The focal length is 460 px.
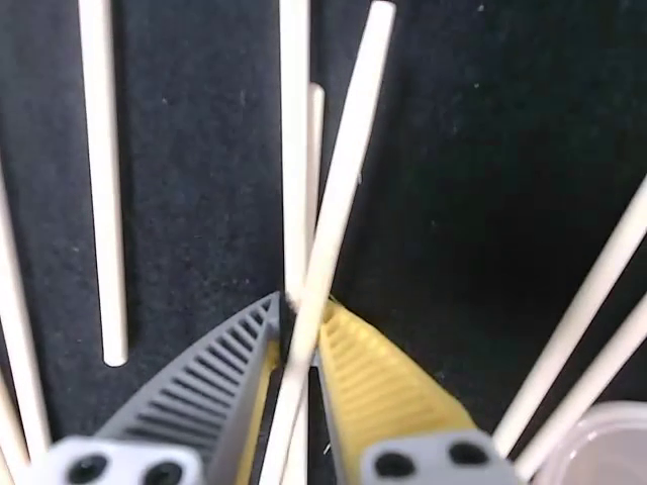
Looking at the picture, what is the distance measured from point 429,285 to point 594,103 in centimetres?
5.4

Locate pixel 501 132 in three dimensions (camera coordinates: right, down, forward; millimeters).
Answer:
(39, -24, 101)

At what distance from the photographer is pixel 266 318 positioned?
0.113m

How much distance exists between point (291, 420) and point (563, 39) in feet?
0.366

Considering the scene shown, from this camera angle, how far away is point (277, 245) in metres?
0.115

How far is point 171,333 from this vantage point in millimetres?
123

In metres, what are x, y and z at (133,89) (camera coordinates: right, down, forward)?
(-0.042, -0.034, 0.103)

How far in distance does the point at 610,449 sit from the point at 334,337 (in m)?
0.090

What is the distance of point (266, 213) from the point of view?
11.2 centimetres

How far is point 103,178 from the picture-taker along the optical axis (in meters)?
0.109

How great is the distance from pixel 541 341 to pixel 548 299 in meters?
0.012

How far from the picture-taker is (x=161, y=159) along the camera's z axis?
0.355 ft

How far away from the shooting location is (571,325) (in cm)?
11.8

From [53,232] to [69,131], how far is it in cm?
2.6

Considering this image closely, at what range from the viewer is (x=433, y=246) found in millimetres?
111

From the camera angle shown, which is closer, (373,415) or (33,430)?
(373,415)

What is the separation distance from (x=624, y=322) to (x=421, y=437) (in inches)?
2.80

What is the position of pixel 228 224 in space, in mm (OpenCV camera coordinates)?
(-23, -4, 112)

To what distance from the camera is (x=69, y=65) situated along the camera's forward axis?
0.101 m

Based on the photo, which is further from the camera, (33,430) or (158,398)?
(33,430)
